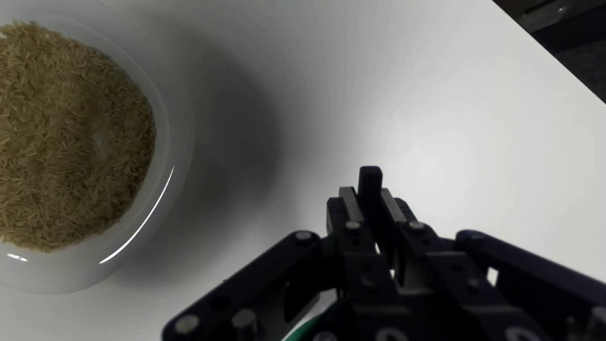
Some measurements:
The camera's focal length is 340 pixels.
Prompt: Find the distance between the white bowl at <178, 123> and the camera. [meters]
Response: Around 0.260 meters.

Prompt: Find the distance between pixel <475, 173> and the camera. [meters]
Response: Around 0.303 meters.

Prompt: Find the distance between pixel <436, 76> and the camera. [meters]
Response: Around 0.290 meters.

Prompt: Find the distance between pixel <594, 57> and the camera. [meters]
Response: Around 1.094 meters.

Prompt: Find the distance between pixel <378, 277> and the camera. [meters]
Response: Around 0.092 meters.

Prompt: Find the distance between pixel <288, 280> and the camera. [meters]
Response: Around 0.105 meters.

